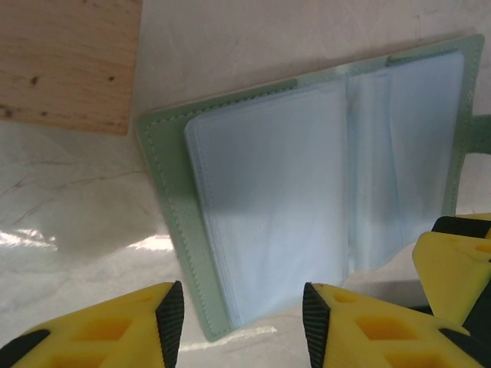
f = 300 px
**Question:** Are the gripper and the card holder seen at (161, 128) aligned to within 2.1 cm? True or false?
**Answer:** False.

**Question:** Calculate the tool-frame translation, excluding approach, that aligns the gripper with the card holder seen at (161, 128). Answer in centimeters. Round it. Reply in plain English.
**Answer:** The in-plane displacement from the gripper axis to the card holder seen at (161, 128) amounts to 3 cm left and 5 cm up.

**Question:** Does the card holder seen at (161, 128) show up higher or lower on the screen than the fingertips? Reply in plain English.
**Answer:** The card holder seen at (161, 128) is higher in the camera image.

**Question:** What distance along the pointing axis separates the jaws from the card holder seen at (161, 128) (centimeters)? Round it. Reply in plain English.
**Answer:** Counting only the direction the gripper points, the card holder seen at (161, 128) is ahead of the jaw tips by 3 cm.

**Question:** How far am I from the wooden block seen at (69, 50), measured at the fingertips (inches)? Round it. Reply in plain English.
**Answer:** From the fingertips, the distance to the wooden block seen at (69, 50) comes to 3 in.

